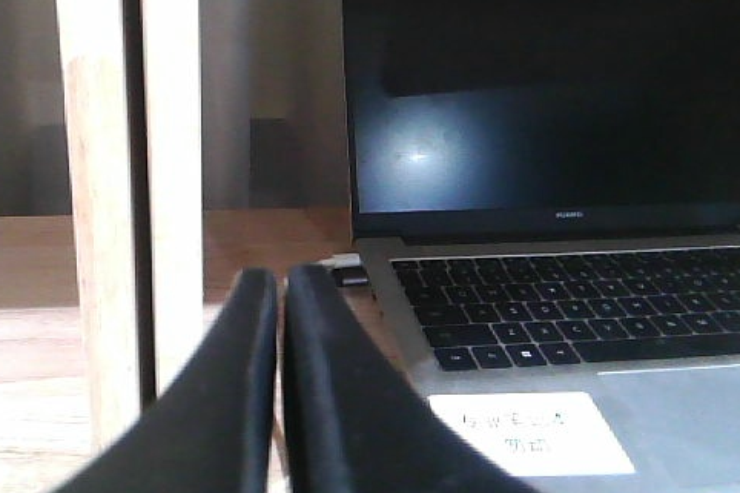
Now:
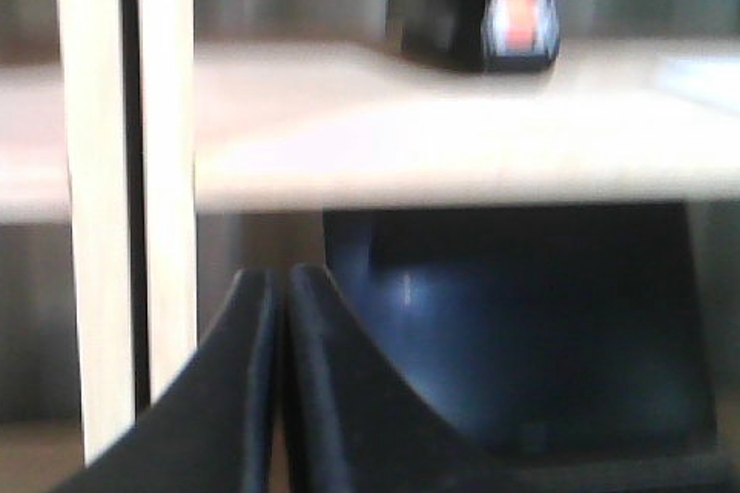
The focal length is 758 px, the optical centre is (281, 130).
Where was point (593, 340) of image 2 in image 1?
[635, 116]
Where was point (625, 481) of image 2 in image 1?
[676, 244]
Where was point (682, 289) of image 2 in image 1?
[733, 63]
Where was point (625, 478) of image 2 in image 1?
[676, 242]
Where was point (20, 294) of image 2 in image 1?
[8, 98]
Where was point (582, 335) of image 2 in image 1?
[623, 111]
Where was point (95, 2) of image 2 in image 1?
out of view
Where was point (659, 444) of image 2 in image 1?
[711, 215]
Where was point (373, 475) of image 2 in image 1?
on the gripper
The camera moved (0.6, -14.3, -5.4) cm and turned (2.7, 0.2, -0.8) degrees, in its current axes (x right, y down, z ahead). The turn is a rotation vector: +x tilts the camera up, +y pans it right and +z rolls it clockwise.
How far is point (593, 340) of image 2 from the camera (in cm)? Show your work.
In image 1: (635, 116)
Lens distortion: small
Without the rotation = (635, 116) rotated by (-2.7, -0.2, 0.8) degrees = (632, 157)
Shift in y = 157 − 340 = -183 px
Pixels from centre = 157 − 130 = 27 px
Depth = (focal length × move down − pixels from centre × move ahead) / shift = (758 × (-14.3) − 27 × (-5.4)) / (-183) = (-10839.4 − (-145.8)) / (-183) = -10693.6 / (-183) = 58.4 cm
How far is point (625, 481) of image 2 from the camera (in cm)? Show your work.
In image 1: (676, 244)
Lens distortion: small
Without the rotation = (676, 244) rotated by (-2.7, -0.2, 0.8) degrees = (674, 286)
Shift in y = 286 − 481 = -195 px
Pixels from centre = 286 − 130 = 156 px
Depth = (focal length × move down − pixels from centre × move ahead) / shift = (758 × (-14.3) − 156 × (-5.4)) / (-195) = (-10839.4 − (-842.4)) / (-195) = -9997 / (-195) = 51.3 cm
